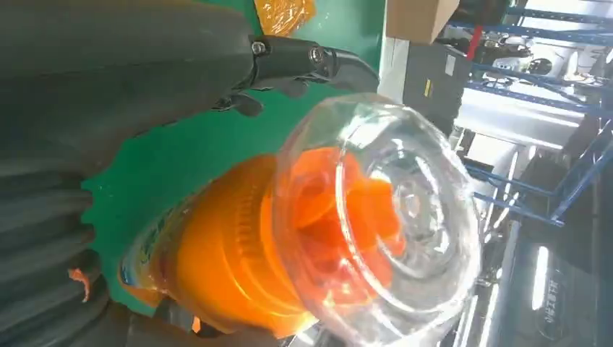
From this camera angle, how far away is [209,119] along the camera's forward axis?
1.262 feet

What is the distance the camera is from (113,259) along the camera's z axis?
31.8 centimetres

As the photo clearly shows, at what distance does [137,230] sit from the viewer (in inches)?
13.11
